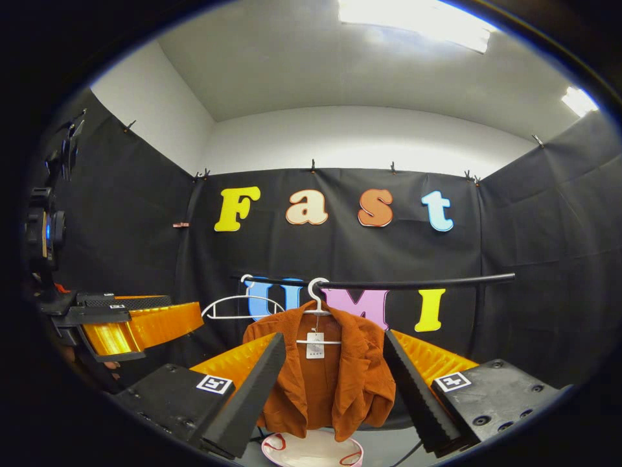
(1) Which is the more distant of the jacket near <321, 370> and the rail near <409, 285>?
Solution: The jacket, it's more distant.
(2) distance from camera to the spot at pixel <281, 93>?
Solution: I'd say 177.1 centimeters.
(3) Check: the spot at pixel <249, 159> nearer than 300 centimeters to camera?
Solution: Yes.
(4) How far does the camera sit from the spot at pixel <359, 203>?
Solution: Its depth is about 112.4 centimeters.
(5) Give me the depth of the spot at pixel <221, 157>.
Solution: Close to 184.9 centimeters.
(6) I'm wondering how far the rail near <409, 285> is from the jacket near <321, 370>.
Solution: Just about 35.9 centimeters.
